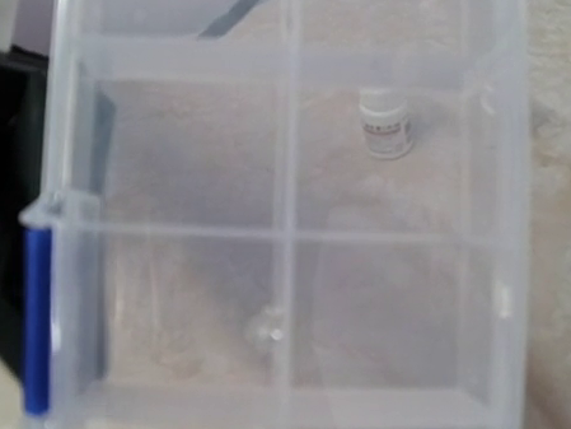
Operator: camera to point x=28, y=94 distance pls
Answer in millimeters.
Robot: 142 millimeters
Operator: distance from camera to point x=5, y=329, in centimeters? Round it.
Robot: 14 centimeters
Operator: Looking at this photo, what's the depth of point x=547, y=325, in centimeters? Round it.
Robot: 33 centimeters
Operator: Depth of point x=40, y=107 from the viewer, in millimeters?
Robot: 137 millimeters
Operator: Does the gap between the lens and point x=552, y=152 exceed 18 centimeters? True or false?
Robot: true
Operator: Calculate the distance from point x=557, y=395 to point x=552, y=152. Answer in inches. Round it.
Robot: 7 inches
